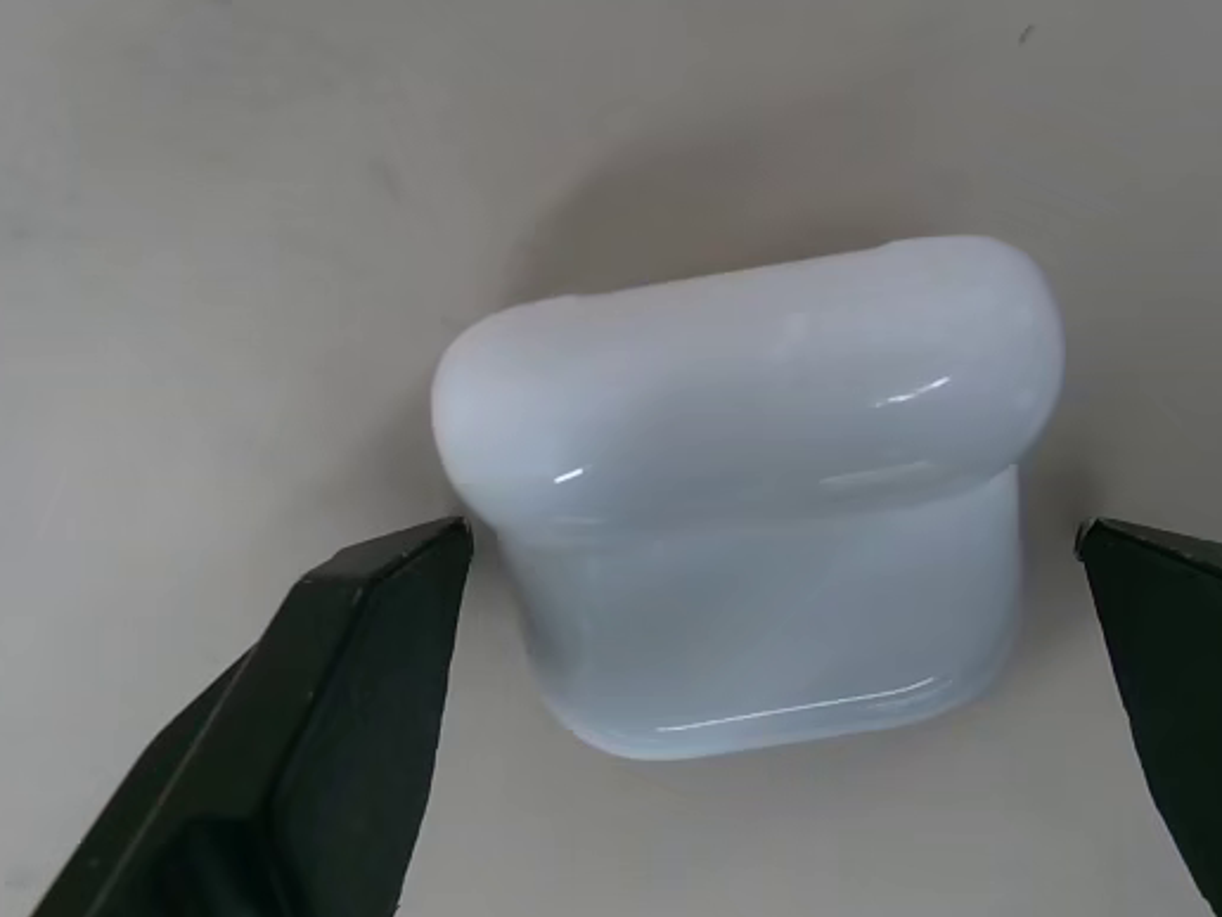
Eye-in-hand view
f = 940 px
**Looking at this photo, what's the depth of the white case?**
About 0.080 m

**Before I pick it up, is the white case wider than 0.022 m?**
Yes

